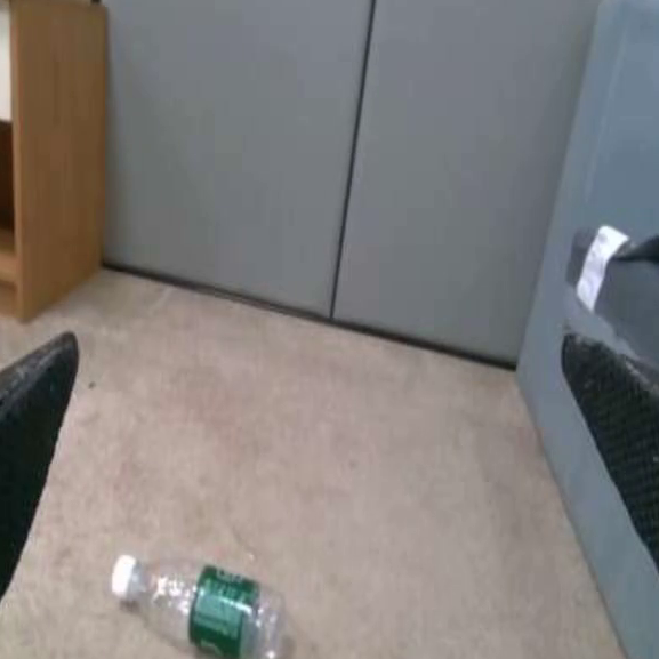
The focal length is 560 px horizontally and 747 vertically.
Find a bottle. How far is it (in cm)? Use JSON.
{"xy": [199, 604], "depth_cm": 51.3}
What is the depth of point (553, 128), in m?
1.054
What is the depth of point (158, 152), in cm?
121.5
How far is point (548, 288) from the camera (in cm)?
99.6
